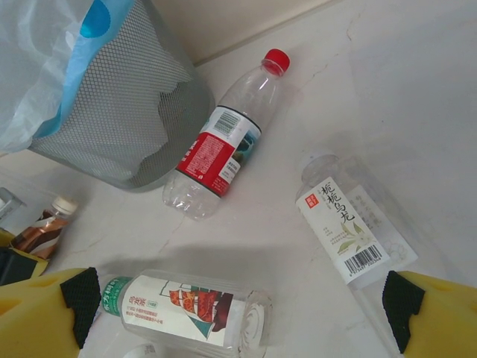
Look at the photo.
### which way should the gripper go, right or left, to line up with the red-label bottle at (220, 142)?
[1] left [2] right
1

### To get the red-label bottle at (220, 142) over to the white-label bottle at (346, 224), would it have to go right or left in the image?
[1] right [2] left
1

### Getting the white-label bottle at (346, 224) to the green-cap bottle at (179, 306) means moving it which way on screen, right or left?
[1] right [2] left
2

### On screen, relative to the green-cap bottle at (179, 306), is the red-label bottle at (220, 142) up or down?
[1] up [2] down
1

### Would the fingertips overshoot the red-label bottle at (220, 142) if the gripper advanced 47 cm?
[1] Yes [2] No
1

### To put the white-label bottle at (346, 224) at the green-cap bottle at (179, 306), which way in the frame must it move? Select up or down.
[1] down [2] up
1

